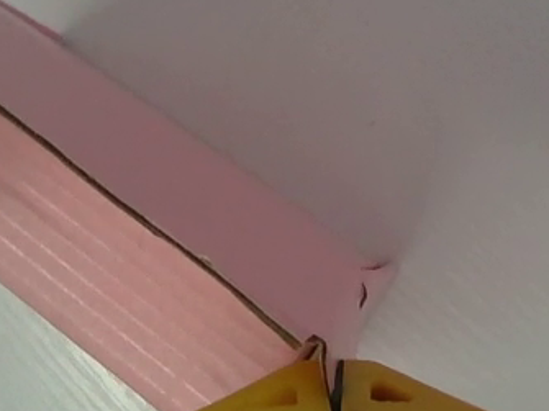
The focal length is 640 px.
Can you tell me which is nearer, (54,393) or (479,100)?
(479,100)

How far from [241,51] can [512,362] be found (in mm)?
133

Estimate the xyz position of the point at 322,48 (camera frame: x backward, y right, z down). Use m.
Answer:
(-0.209, 0.016, -0.052)

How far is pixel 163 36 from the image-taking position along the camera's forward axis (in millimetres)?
225

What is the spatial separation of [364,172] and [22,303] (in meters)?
0.13

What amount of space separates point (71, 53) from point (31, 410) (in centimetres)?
12.9

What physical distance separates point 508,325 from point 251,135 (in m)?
0.10

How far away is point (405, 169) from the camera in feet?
0.66

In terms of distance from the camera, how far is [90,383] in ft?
0.77

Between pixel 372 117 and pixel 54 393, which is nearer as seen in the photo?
pixel 372 117

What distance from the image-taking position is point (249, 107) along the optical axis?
8.52 inches

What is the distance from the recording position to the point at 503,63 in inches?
7.56

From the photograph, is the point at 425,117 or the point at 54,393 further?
the point at 54,393

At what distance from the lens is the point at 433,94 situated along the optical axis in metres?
0.20

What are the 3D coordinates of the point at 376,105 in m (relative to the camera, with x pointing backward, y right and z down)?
(-0.204, 0.033, -0.033)

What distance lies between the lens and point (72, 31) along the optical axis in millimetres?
235

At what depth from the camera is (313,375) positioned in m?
0.09

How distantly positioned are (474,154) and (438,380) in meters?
0.07

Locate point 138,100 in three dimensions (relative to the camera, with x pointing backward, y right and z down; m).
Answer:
(-0.226, -0.047, -0.037)

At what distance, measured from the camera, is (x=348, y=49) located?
0.21 metres
